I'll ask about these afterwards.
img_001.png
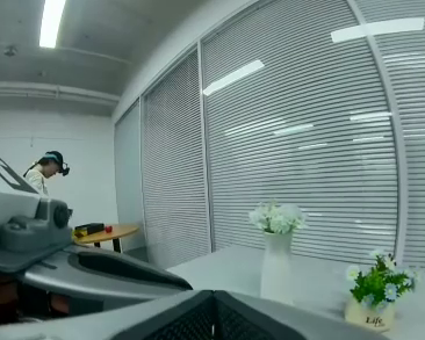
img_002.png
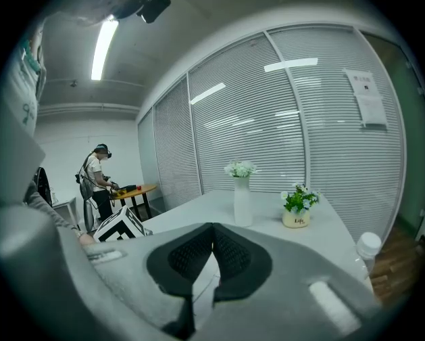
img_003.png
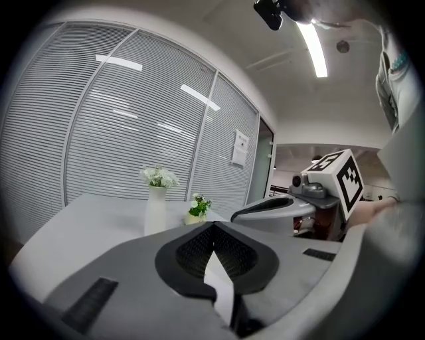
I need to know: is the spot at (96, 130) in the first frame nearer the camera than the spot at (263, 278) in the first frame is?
no

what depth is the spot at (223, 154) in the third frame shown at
125.8 cm

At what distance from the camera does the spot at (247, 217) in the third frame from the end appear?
102.8 cm

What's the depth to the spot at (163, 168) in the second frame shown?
180.8 cm

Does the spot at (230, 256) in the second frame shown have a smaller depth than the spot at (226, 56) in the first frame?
yes

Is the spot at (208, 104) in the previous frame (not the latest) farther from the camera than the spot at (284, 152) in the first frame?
yes

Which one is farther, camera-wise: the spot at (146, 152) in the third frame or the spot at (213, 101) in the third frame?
the spot at (213, 101) in the third frame

